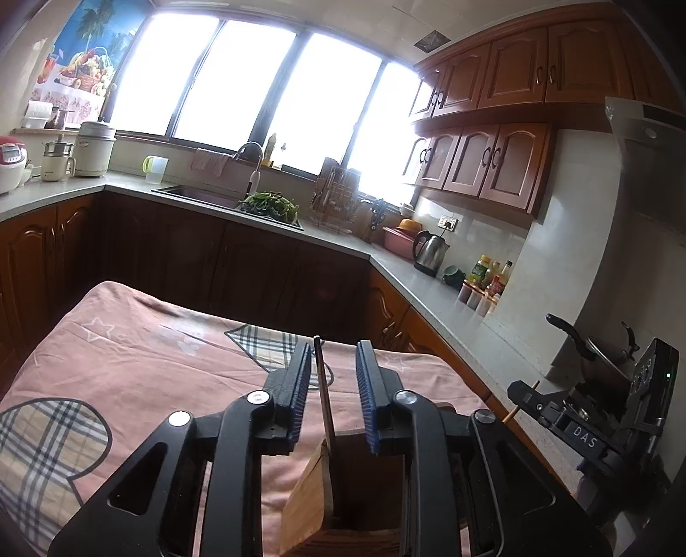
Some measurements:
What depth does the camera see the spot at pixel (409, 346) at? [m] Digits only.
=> 0.86
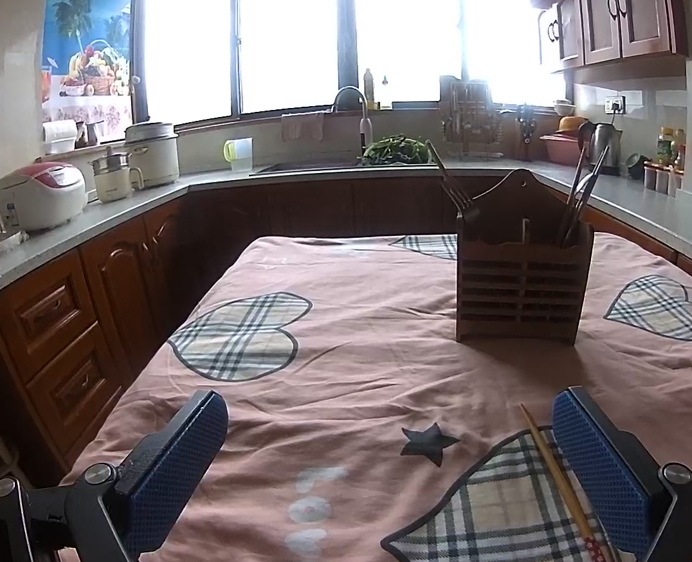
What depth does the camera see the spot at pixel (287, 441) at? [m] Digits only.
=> 0.30
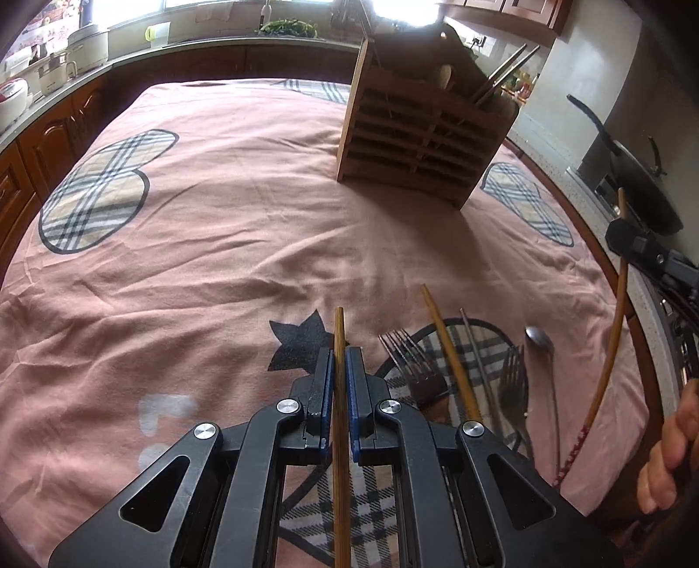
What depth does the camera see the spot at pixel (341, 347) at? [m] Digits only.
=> 0.13
